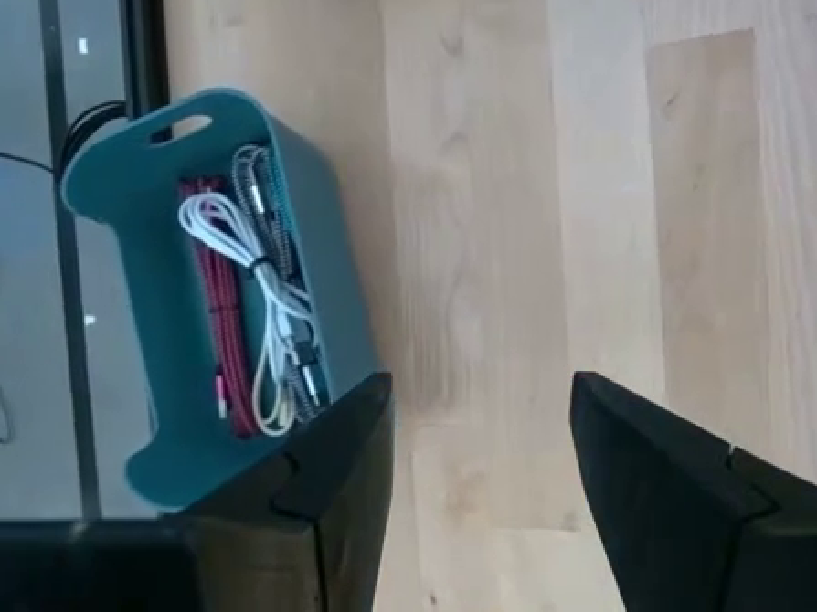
<question>Tell me how much farther the gripper must advance to line up with the small teal bin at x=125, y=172. Answer in inches.</question>
<answer>About 9.7 inches</answer>
<question>how much to nudge the hand left or right for the small teal bin
Answer in inches.</question>
<answer>7.3 inches to the left</answer>
